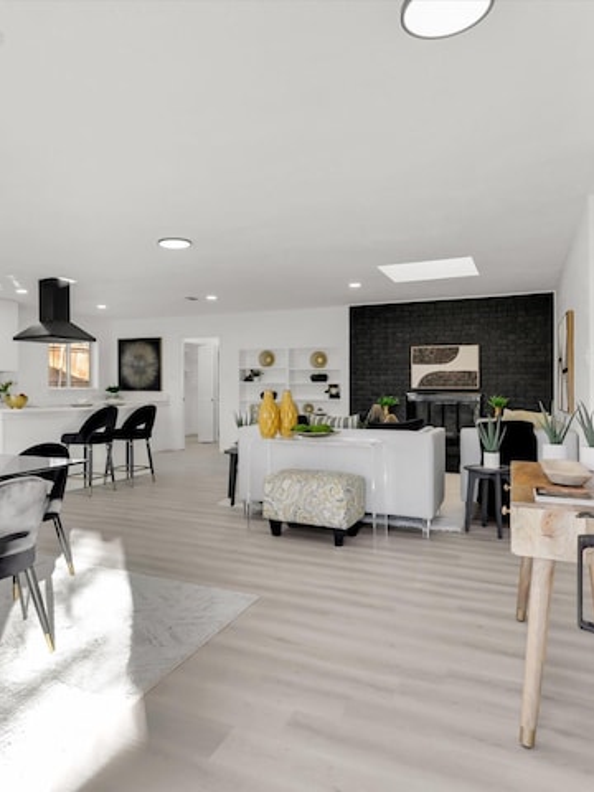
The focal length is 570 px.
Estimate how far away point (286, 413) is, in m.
4.62
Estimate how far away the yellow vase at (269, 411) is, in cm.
462.1
